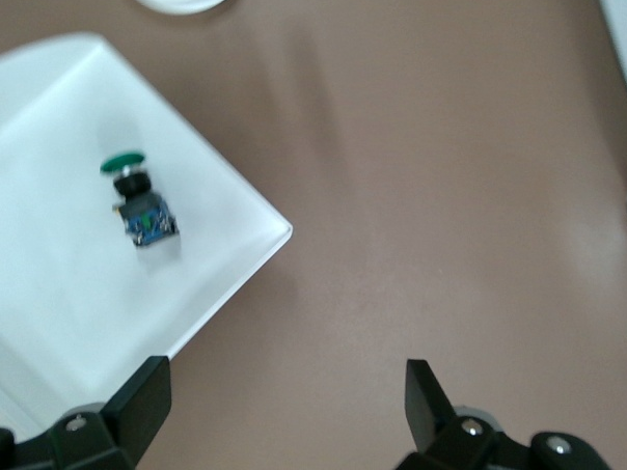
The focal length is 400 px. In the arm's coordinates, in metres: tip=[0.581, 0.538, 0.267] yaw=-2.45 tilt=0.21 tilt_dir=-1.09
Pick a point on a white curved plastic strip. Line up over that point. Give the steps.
White curved plastic strip: at (178, 2)
Spot straight below the gripper: (295, 300)
Error right in the image ~ -0.128 m
Error up in the image ~ 0.331 m
Image right, in the arm's axes = (cos(yaw), sin(yaw)) = (cos(-2.45), sin(-2.45)) = (-0.770, -0.638)
Image up, in the arm's axes = (-sin(yaw), cos(yaw)) = (0.638, -0.770)
Move = error right * image right + error up * image up = -0.128 * (-0.770, -0.638) + 0.331 * (0.638, -0.770) = (0.310, -0.173) m
Target = tip + move = (0.581, 0.538) + (0.310, -0.173) = (0.891, 0.365) m
Length of the move = sqrt(0.310**2 + (-0.173)**2) = 0.355 m
Lined up already (within 0.02 m)? 0.355 >= 0.02, so no
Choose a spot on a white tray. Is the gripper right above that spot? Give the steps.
White tray: at (81, 304)
Spot straight below the gripper: (295, 300)
Error right in the image ~ -0.190 m
Error up in the image ~ 0.006 m
Image right, in the arm's axes = (cos(yaw), sin(yaw)) = (cos(-2.45), sin(-2.45)) = (-0.770, -0.638)
Image up, in the arm's axes = (-sin(yaw), cos(yaw)) = (0.638, -0.770)
Move = error right * image right + error up * image up = -0.190 * (-0.770, -0.638) + 0.006 * (0.638, -0.770) = (0.150, 0.117) m
Target = tip + move = (0.581, 0.538) + (0.150, 0.117) = (0.731, 0.655) m
Length of the move = sqrt(0.150**2 + 0.117**2) = 0.190 m
Lined up (within 0.02 m)? 0.190 >= 0.02, so no
